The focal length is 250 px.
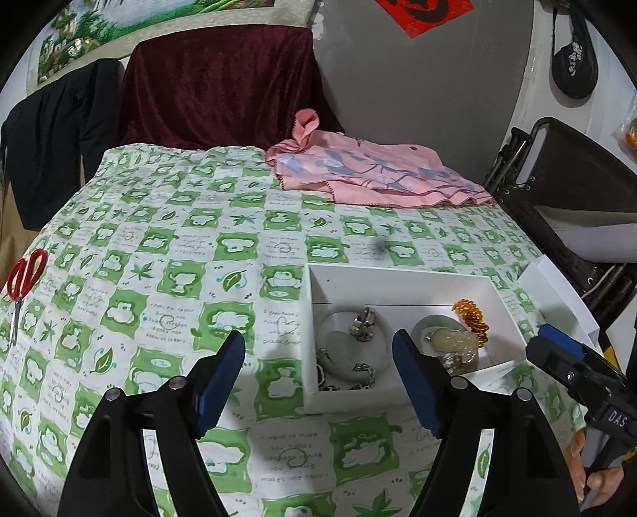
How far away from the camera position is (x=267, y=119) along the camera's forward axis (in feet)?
1.361

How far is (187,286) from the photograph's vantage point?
189mm

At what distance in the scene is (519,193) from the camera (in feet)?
1.783

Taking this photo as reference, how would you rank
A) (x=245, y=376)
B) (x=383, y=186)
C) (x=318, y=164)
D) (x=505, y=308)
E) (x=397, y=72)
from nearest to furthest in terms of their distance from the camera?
1. (x=245, y=376)
2. (x=505, y=308)
3. (x=383, y=186)
4. (x=318, y=164)
5. (x=397, y=72)

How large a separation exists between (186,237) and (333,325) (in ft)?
0.579

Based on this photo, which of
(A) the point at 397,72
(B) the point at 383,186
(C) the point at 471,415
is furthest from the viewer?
(A) the point at 397,72

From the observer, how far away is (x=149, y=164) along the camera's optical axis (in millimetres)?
356

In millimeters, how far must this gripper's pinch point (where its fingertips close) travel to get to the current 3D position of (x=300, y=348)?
49

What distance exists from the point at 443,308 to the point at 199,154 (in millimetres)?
471

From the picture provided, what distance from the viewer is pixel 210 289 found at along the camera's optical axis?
19.2 cm

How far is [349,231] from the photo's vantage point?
0.950 feet

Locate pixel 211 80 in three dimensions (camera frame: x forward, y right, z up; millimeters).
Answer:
(343, -217, 381)

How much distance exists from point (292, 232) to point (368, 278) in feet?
0.376

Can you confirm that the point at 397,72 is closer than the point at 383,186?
No

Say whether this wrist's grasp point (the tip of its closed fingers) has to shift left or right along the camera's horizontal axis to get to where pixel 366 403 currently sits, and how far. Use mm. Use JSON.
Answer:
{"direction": "right", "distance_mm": 28}

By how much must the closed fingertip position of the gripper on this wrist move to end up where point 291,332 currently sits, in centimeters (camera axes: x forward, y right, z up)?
(5.0, -2.1, -1.2)

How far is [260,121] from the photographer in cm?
41.6

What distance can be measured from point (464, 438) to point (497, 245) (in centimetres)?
42.6

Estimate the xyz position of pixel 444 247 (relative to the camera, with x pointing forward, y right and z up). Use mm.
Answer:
(307, 171, 32)

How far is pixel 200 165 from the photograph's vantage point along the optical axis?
36.1cm

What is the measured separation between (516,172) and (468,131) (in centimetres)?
22.5

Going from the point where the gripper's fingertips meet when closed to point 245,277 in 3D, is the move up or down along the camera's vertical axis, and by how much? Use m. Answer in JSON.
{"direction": "up", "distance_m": 0.029}

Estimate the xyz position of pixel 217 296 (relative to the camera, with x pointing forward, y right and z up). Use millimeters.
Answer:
(189, -84, -21)

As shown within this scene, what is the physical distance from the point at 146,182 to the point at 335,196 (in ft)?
1.013

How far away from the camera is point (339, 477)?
10.8 centimetres

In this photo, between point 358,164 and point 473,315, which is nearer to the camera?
point 473,315

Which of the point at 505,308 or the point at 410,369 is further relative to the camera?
the point at 505,308
